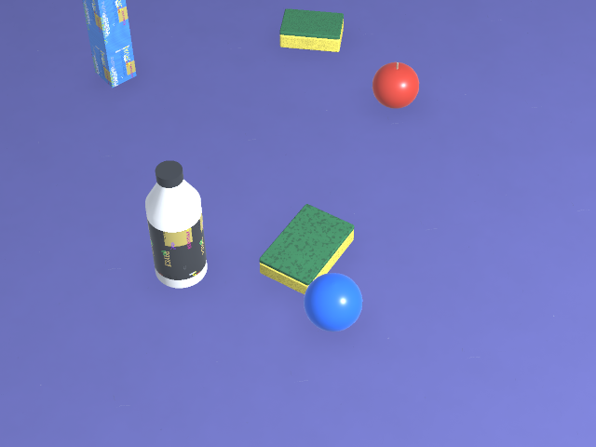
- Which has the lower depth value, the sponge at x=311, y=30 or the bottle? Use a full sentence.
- Of the sponge at x=311, y=30 and the bottle, the one in front from the camera's view is the bottle.
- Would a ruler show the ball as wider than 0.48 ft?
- no
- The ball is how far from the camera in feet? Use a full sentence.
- The ball has a depth from the camera of 4 ft.
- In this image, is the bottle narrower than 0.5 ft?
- yes
